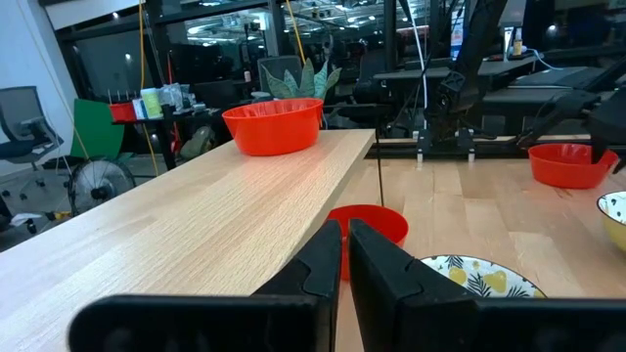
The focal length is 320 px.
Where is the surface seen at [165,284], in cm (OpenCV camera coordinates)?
(-8.0, 5.6, 16.9)

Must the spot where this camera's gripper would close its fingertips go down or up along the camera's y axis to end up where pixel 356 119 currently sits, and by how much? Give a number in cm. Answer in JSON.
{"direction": "up", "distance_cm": 14.1}

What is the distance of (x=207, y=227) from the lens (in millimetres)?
222

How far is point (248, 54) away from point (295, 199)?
11.788 ft

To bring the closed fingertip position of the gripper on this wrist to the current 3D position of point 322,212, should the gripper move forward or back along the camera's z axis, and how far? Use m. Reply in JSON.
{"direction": "forward", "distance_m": 0.124}

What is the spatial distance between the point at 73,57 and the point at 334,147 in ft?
16.908

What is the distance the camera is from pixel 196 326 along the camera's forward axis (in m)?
0.035

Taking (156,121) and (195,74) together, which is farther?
(195,74)

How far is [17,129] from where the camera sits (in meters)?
3.325

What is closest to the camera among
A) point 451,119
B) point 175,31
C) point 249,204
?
point 249,204

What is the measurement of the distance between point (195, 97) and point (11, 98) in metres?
2.042

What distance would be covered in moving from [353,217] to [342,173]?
178mm

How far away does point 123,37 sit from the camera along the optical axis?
3881 millimetres

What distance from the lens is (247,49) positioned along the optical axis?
3.462m

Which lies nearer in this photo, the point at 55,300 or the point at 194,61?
the point at 55,300

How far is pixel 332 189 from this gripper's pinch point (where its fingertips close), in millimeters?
150

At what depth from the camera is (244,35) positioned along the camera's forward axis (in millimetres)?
3431

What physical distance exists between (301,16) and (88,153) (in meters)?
2.505

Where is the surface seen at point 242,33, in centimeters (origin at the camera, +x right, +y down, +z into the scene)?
(-80.1, -158.3, 342.7)

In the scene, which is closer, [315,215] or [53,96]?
[315,215]

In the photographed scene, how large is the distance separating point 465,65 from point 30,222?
10.795 feet

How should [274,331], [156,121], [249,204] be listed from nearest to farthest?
[274,331]
[249,204]
[156,121]

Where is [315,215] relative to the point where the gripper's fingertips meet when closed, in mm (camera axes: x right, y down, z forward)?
(-10, 6, 112)

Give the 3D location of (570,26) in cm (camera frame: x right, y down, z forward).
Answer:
(112.7, -67.3, 138.5)

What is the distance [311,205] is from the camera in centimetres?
23.3

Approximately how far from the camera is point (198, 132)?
3033 mm

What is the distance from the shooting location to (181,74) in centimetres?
357.7
